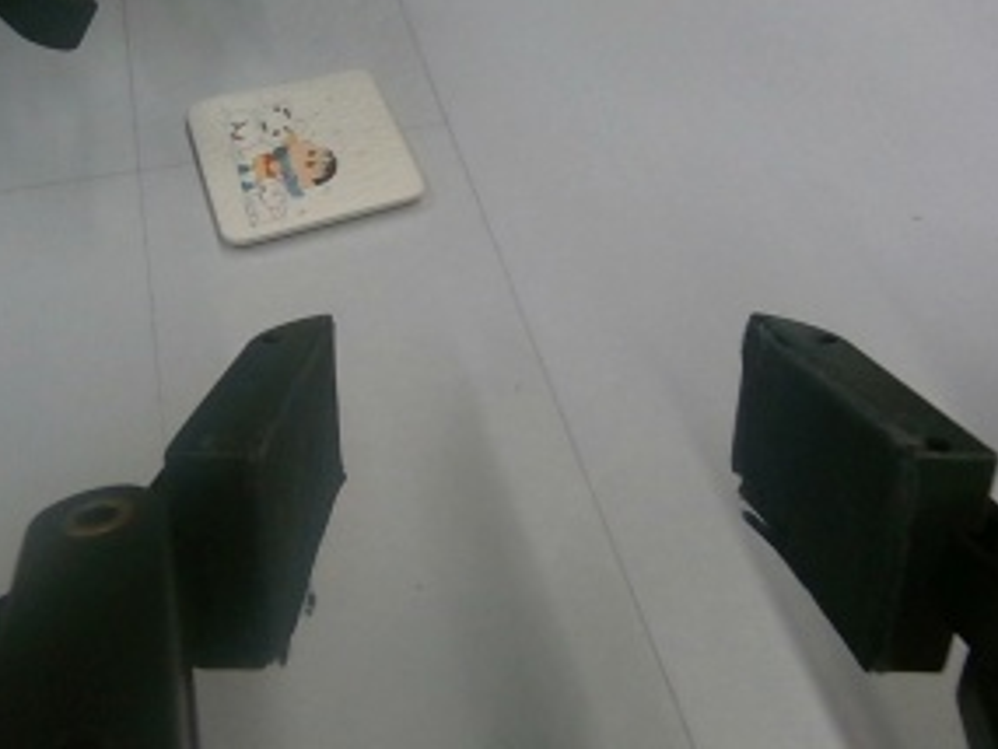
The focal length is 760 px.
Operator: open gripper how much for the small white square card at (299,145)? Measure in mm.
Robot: Roughly 56 millimetres.
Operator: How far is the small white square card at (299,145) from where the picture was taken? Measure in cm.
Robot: That's 22.0 centimetres.
